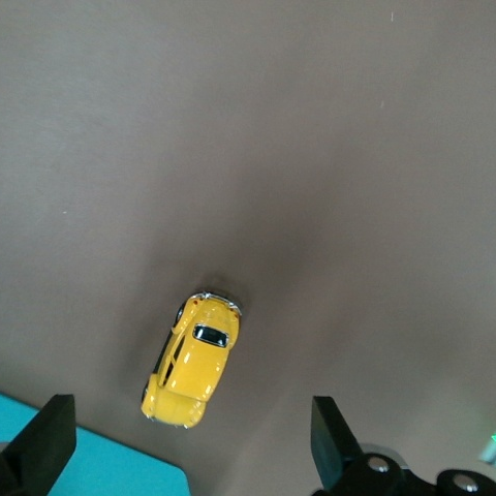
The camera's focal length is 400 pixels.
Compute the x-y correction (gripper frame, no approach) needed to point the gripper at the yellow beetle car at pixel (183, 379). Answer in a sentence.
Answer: In the end effector's frame, pointing the fingers straight at the yellow beetle car at pixel (183, 379) calls for a shift of 0.5 inches left and 1.1 inches down.
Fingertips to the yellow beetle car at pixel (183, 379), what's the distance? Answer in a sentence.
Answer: From the fingertips, the distance to the yellow beetle car at pixel (183, 379) comes to 3.8 inches.
